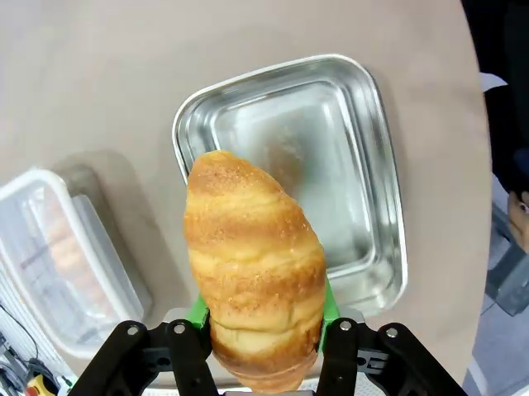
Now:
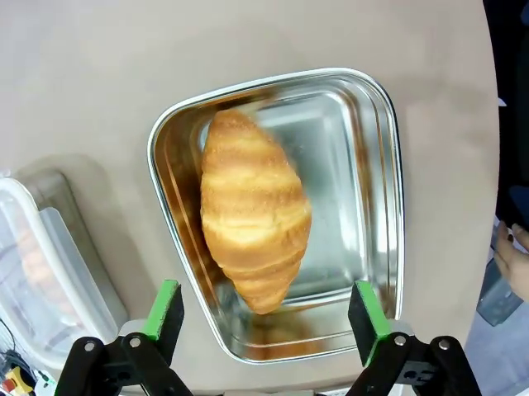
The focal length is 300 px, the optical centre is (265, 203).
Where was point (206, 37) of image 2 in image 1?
[215, 41]
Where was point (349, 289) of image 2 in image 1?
[358, 263]
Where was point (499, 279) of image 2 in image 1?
[515, 267]
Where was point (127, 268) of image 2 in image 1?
[151, 254]
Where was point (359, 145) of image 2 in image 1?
[356, 129]
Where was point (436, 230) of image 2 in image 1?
[436, 203]
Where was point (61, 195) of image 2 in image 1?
[90, 187]
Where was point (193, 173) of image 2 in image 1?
hidden
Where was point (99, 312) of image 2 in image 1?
[126, 292]
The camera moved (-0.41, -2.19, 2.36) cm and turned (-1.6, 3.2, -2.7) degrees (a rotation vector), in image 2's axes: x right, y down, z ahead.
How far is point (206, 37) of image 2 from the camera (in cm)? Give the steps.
Match in image 1: (215, 41)
Lens distortion: too large to triangulate
Depth ≈ 17.3 cm
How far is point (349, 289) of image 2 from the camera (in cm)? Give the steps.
Match in image 1: (358, 263)
Lens distortion: too large to triangulate
Depth ≈ 23.2 cm
